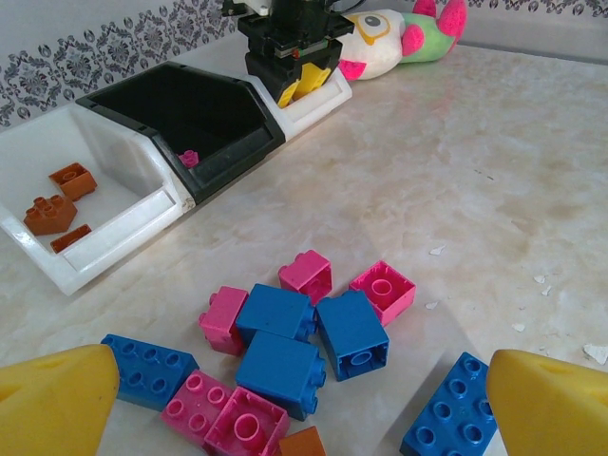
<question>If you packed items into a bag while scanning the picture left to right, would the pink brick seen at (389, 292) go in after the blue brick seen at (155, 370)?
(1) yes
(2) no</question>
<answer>(1)</answer>
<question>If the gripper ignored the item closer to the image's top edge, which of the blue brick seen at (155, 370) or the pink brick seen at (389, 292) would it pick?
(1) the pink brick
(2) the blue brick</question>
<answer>(2)</answer>
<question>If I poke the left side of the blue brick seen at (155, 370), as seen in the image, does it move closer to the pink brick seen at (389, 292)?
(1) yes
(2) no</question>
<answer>(1)</answer>
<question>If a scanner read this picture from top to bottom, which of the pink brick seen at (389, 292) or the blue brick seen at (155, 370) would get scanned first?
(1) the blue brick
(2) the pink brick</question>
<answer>(2)</answer>
